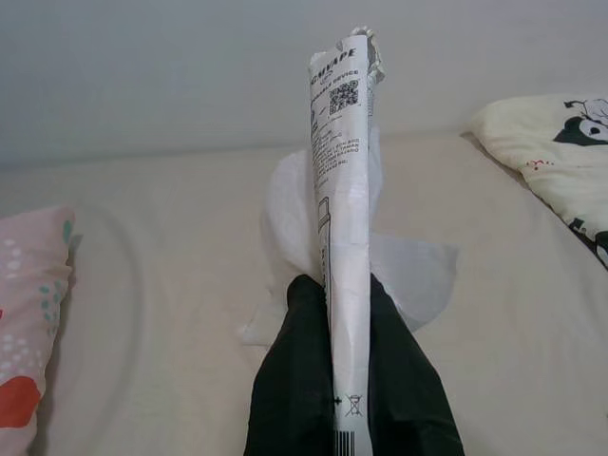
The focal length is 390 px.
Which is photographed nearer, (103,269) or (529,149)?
(103,269)

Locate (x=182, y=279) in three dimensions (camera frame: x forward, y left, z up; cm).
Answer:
(60.6, 19.7, -7.9)

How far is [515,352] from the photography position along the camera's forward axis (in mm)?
477

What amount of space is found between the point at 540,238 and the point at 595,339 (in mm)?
188

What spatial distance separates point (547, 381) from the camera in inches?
17.62

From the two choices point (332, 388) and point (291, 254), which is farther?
point (291, 254)

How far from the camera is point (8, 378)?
1.296 ft

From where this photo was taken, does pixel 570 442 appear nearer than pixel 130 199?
Yes

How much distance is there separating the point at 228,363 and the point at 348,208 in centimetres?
45.2

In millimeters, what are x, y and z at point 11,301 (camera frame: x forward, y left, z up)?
(457, 353, -85)

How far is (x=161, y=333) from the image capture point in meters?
0.531

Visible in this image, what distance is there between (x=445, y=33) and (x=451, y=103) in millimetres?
151

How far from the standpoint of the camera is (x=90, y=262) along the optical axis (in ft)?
2.112

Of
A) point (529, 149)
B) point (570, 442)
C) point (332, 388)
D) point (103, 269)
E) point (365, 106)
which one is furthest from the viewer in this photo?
point (529, 149)

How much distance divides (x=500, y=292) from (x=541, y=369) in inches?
4.66

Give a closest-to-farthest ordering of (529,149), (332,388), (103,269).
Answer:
(332,388) → (103,269) → (529,149)

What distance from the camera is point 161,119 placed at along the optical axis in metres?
0.871

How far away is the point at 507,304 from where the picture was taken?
1.743ft

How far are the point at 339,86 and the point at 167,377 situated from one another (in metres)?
0.473

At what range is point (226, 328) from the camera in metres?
0.533

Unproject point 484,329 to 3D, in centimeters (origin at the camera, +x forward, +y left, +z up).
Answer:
(50.5, -22.7, -13.0)

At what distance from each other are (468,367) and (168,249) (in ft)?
1.607

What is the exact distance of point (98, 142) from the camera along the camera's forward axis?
895mm
